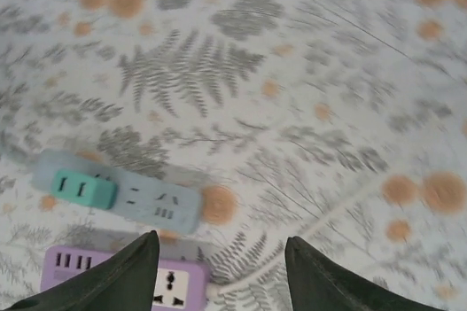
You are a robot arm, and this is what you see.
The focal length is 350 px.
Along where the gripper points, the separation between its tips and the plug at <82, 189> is 11 cm.
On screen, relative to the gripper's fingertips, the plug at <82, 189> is higher.
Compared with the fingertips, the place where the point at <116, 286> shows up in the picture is lower.
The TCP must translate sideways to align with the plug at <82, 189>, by 12 cm left.
